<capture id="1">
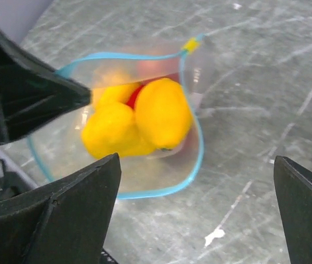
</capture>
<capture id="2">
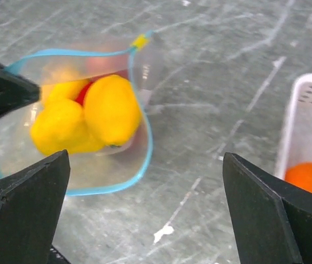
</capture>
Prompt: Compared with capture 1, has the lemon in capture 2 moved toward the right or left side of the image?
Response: Left

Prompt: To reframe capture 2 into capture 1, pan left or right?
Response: Left

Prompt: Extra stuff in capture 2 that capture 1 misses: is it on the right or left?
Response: Right

